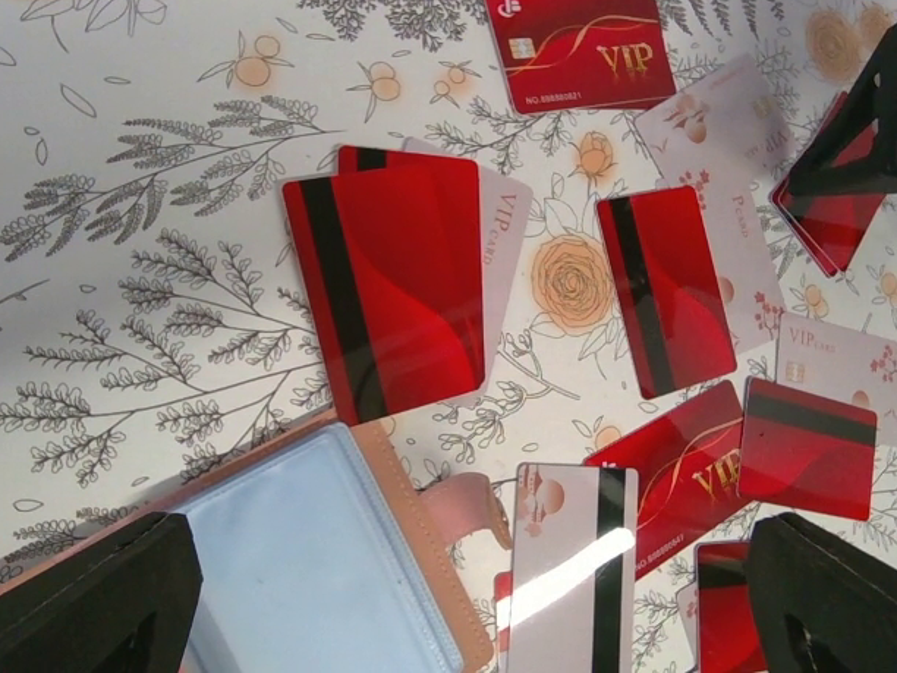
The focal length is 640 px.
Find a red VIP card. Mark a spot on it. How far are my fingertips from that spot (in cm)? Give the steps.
Where the fingertips would meet: pixel (475, 549), depth ≈ 9.5 cm
Red VIP card: pixel (655, 244), depth ≈ 27.3 cm
Ahead = object depth - fingertip depth = 27.3 - 9.5 = 17.8 cm
Right of the fingertips ≈ 8.1 cm
Down from the fingertips ≈ -6.7 cm
Straight-line distance = sqrt(ahead^2 + right^2 + down^2) = sqrt(17.8^2 + 8.1^2 + (-6.7)^2) = 20.7 cm
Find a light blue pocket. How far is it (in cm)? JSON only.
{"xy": [315, 606], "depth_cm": 19.6}
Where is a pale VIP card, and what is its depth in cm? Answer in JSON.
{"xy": [575, 532], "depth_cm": 24.4}
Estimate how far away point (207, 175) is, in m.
0.208
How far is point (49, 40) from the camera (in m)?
0.195
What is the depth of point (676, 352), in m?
0.272
